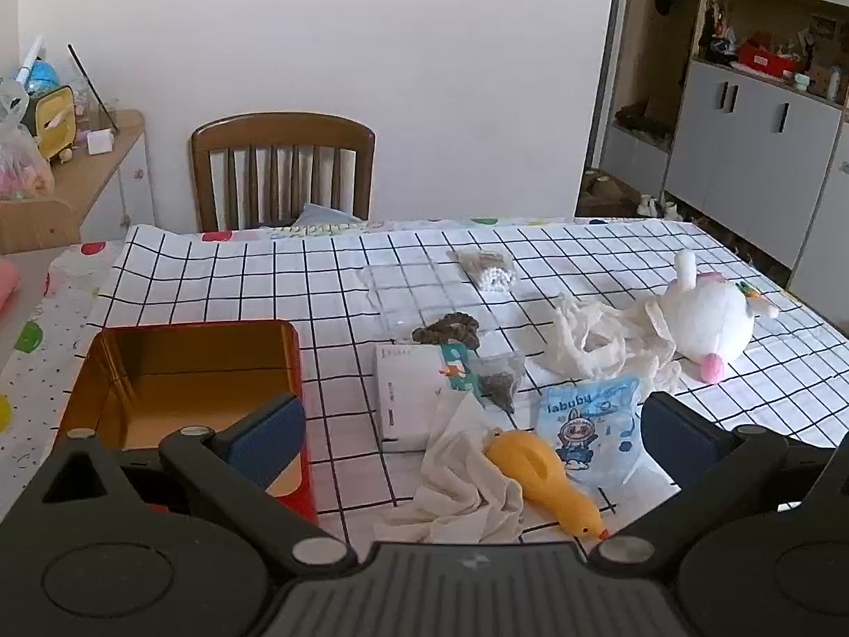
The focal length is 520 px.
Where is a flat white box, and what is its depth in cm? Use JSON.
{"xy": [403, 393], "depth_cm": 40.7}
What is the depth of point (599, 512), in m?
0.345
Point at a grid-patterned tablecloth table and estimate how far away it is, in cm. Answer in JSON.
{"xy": [269, 288], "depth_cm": 55.2}
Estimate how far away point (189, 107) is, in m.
1.084
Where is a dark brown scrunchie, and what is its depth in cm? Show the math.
Location: (445, 329)
Edge pixels: (424, 326), (478, 332)
Span in pixels = sqrt((478 - 424)^2 + (332 - 326)^2) = 54 px
Physical span: about 5.4 cm
Distance = focal length * physical span / span in pixels = 520 * 5.4 / 54 = 52.0 cm
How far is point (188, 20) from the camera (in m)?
0.982
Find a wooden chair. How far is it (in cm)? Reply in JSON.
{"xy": [282, 171], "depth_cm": 121.8}
